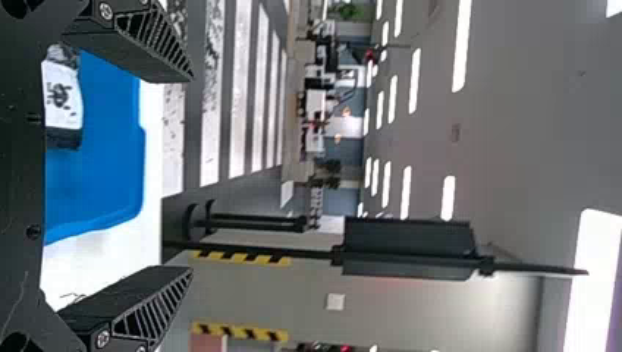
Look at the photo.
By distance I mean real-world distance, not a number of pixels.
Determine the distance from the spot at (533, 97) to the spot at (593, 126). Tell me briefly.
Close to 0.74 m.
If you stretched a string from the spot at (561, 267) straight to the spot at (540, 87), how long would it be? Tell me briefly.
Just about 1.61 m.
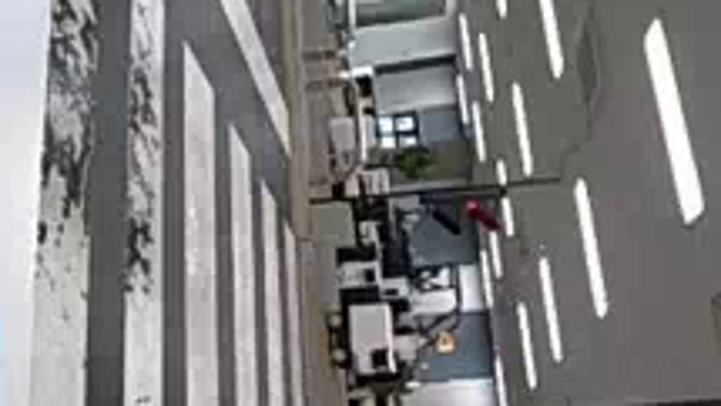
Determine the distance from the spot at (276, 374) to the spot at (571, 45). Tell me briefly.
Close to 4.13 m.
If you stretched a string from the spot at (256, 276) straight to the spot at (233, 95), how long would it be? Tell me briefly.
Just about 1.25 m.
